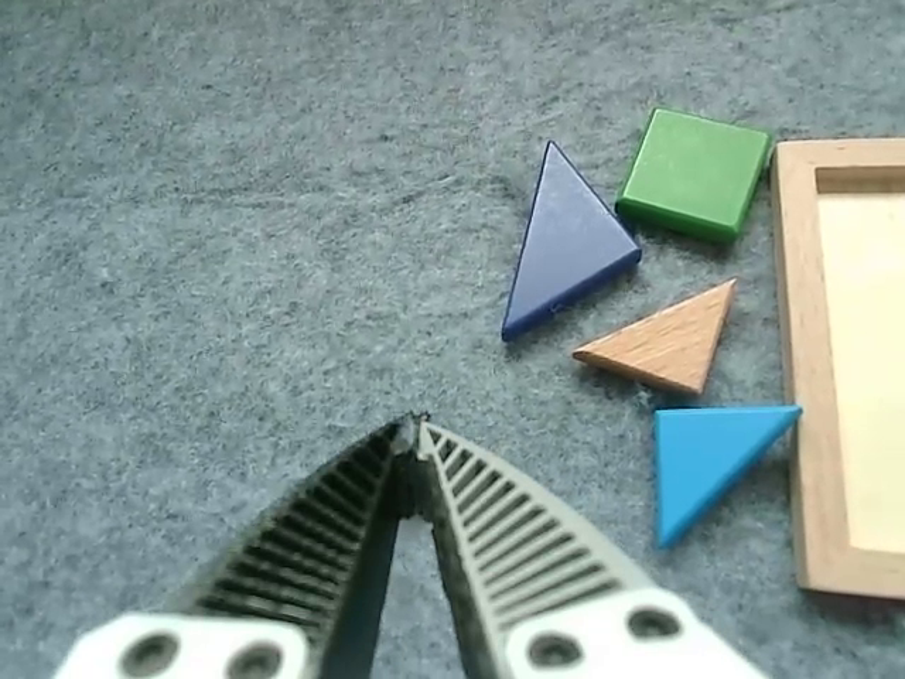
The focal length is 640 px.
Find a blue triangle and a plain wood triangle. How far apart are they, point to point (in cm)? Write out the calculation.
Blue triangle: pixel (576, 246), depth ≈ 18.2 cm
Plain wood triangle: pixel (665, 352), depth ≈ 16.7 cm
Gap in the image plane ≈ 3.6 cm
Depth gap = 18.2 − 16.7 = 1.5 cm
Total distance = √(gap in the image plane² + depth gap²) = √(3.6² + 1.5²) = 3.9 cm
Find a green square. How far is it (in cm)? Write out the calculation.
Location: (696, 169)
Edges: (633, 162), (754, 190)
Apparent size = √((754 − 633)² + (190 − 162)²) = 124 px
Real size ≈ 3.4 cm
Distance from the camera = focal length × real size / apparent size = 640 × 3.4 / 124 = 17.5 cm
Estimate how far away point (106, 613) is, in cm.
18.2
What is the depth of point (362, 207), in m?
0.211
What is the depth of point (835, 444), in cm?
15.2
